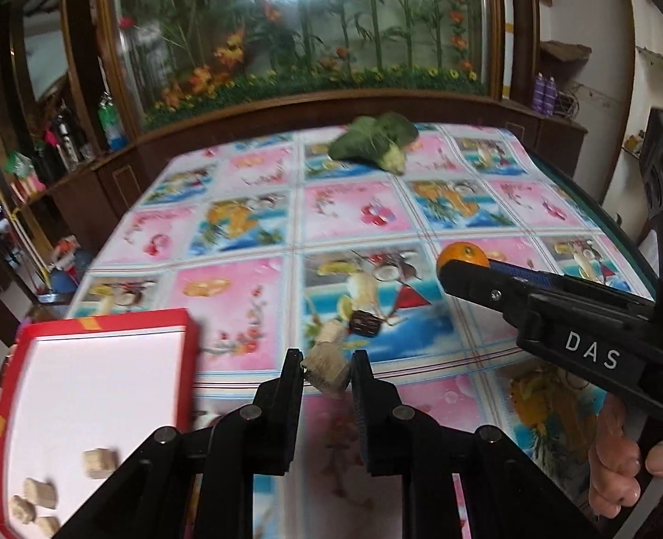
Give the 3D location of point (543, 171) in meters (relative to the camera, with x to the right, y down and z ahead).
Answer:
(0.425, -0.202, 0.438)

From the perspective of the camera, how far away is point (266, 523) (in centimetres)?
12.1

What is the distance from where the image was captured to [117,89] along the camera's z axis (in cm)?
85.4

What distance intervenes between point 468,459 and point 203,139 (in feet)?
4.57

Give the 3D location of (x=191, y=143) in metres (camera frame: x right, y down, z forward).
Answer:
(-0.639, -0.591, 1.125)

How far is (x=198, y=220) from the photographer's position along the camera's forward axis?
367 mm

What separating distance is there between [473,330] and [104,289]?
15.98 inches

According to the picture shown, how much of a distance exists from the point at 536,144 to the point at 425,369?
148.6 centimetres

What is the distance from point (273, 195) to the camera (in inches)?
15.60

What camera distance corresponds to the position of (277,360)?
21.1 cm

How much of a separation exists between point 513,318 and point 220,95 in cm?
137.3

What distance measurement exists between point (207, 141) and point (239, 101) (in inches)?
9.17

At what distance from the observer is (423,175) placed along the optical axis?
41.4 centimetres

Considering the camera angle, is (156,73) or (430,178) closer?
(430,178)

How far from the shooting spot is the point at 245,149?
1.695ft

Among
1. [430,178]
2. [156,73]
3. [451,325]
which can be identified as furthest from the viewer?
[156,73]

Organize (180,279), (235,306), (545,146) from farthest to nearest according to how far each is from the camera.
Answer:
(545,146), (180,279), (235,306)

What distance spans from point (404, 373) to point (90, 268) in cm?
41.2

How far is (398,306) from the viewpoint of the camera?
239 millimetres

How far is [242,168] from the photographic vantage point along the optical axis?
0.47 metres

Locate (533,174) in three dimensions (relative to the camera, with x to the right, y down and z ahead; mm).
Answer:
(384, -186, 428)

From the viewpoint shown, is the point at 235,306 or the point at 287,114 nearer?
the point at 235,306

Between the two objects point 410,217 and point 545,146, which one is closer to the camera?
point 410,217
